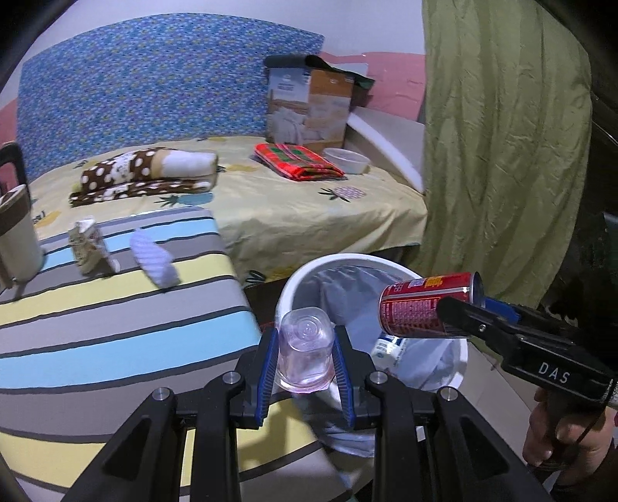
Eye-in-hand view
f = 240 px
The surface at x=126, y=214 is how far from the camera?
18.2 inches, roughly.
Does the camera see the surface at x=298, y=369 at a greater distance than the surface at x=491, y=250? Reply YES or NO.
NO.
Which is nearer to us in this shot, the surface at x=334, y=474 or the surface at x=413, y=382?
Should be the surface at x=334, y=474.
How much distance separates the camera from the surface at x=114, y=248?
It's 10.4 inches away.
How far away from the viewer does the surface at x=307, y=369 sit?
Somewhere near 4.6 inches.
what's the real distance the surface at x=114, y=248 to the surface at x=298, y=369
I'd say 12.8 inches.
Tell me the distance between the surface at x=307, y=369 and the surface at x=126, y=214.
23.7 inches
